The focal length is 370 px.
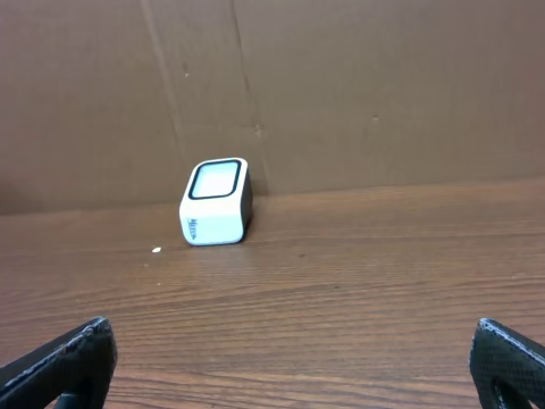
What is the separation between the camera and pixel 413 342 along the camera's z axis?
12.45 inches

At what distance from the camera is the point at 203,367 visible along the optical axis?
1.100 feet

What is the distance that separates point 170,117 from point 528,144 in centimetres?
57.7

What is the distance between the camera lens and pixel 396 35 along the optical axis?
1.686 feet

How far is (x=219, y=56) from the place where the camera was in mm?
580

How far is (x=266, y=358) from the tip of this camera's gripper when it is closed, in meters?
0.258

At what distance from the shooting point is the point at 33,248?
2.077 feet

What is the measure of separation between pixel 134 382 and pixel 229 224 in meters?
0.233

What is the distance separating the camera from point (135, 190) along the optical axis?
0.724 metres

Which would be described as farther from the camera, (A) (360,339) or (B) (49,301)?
(B) (49,301)

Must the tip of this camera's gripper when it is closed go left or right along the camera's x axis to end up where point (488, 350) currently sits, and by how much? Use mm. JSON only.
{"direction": "right", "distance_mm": 46}

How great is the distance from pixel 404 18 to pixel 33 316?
0.616m

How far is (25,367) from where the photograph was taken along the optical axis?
69 mm

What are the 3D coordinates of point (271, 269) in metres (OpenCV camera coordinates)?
(0.000, 0.080, 0.455)

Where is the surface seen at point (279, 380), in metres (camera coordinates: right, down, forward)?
(0.007, 0.147, 0.309)

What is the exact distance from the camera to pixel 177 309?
1.366ft

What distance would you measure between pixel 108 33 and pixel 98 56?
0.143 feet

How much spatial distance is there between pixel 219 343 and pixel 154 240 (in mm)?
271

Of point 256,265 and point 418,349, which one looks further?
point 256,265

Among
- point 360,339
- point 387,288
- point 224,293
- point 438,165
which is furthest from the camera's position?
point 438,165

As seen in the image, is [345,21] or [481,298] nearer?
[481,298]

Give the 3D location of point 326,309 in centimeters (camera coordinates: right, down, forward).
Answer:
(5.6, 10.7, 37.5)

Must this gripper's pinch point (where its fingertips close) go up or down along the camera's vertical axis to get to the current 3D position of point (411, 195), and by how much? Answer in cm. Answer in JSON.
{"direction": "up", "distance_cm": 4.8}

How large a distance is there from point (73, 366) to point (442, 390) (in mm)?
278

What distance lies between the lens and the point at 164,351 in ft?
1.187

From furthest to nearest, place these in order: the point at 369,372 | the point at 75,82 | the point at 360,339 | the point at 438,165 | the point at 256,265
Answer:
the point at 75,82 > the point at 438,165 > the point at 256,265 > the point at 360,339 > the point at 369,372

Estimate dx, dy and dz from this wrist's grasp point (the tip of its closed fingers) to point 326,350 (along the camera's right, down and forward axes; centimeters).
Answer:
(4.4, 9.6, 23.2)
